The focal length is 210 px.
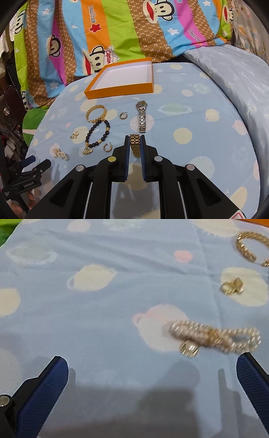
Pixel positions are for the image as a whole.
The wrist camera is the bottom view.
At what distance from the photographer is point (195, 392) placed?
0.133 meters

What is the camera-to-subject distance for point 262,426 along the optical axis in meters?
0.116

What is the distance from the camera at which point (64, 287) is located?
0.175m

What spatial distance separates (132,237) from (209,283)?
0.318ft

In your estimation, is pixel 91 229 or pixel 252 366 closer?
pixel 252 366

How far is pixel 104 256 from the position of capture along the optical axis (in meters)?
0.195

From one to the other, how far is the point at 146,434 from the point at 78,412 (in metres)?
0.046

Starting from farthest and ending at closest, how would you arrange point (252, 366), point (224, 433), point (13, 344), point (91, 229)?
1. point (91, 229)
2. point (13, 344)
3. point (224, 433)
4. point (252, 366)

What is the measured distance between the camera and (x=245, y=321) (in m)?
0.158

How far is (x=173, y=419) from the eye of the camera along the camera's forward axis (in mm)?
125

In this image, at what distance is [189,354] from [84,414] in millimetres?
84

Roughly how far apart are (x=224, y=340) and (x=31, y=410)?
128mm

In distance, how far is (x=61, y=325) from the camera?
0.157 metres

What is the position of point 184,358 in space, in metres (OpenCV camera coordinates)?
(0.035, 0.022, 0.145)

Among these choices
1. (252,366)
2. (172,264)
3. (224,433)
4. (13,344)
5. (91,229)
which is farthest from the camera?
(91,229)

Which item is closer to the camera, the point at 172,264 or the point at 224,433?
the point at 224,433

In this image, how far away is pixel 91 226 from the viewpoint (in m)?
0.219

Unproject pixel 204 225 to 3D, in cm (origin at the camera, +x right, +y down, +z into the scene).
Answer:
(8.6, -12.5, 22.2)

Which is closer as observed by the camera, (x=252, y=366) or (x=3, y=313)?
(x=252, y=366)

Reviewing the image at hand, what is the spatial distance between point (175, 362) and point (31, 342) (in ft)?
0.363

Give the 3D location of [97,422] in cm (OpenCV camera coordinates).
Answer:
(-2.4, 6.2, 12.4)

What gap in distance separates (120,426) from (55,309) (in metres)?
0.105

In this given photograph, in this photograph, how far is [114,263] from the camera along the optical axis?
18.9cm
